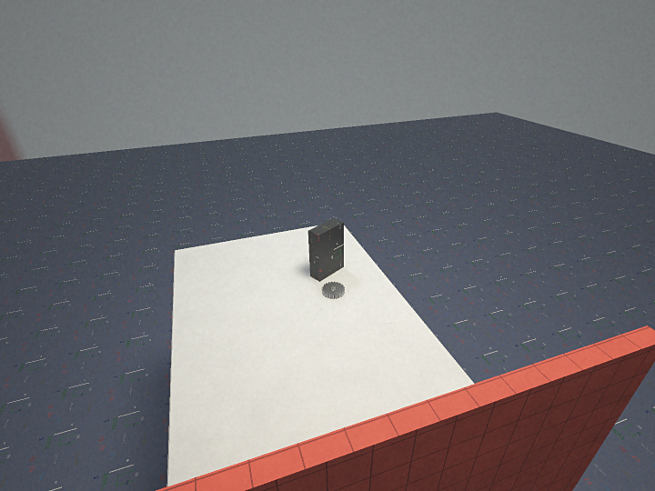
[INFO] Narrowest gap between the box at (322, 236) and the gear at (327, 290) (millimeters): 25
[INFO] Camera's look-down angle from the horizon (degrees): 31
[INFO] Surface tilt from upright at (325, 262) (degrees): 0
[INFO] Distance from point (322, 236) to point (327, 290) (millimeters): 130
